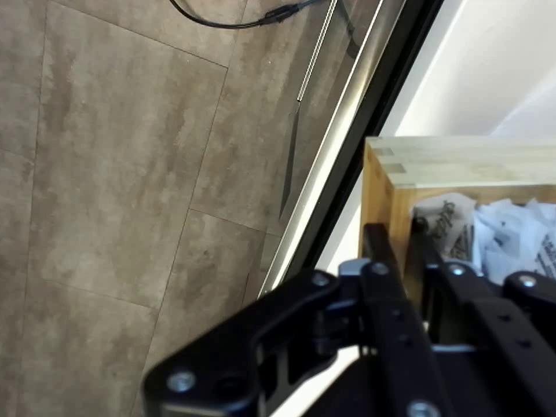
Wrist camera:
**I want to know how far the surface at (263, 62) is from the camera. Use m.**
1.127

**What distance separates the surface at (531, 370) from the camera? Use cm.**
7.4

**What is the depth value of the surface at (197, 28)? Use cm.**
110.1

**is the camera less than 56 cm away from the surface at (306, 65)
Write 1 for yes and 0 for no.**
0

